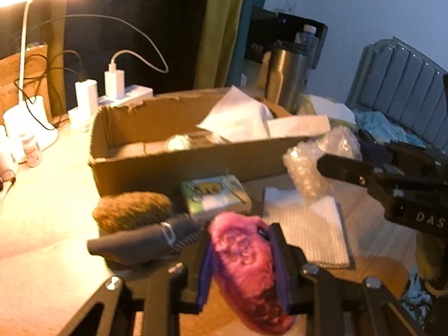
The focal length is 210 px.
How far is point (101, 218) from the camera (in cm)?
13.7
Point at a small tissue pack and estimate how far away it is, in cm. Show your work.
Pixel: (215, 192)
Edges: (186, 203), (245, 191)
Span in pixels = √((245 - 186)² + (203 - 191)²) = 60 px
Physical span ≈ 6.3 cm
Distance = focal length × physical span / span in pixels = 210 × 6.3 / 60 = 22.1 cm
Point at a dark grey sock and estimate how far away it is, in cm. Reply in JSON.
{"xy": [139, 243], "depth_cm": 13.5}
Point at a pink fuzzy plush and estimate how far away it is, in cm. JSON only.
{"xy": [246, 274], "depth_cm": 9.4}
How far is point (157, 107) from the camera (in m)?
0.27
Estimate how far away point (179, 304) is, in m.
0.07
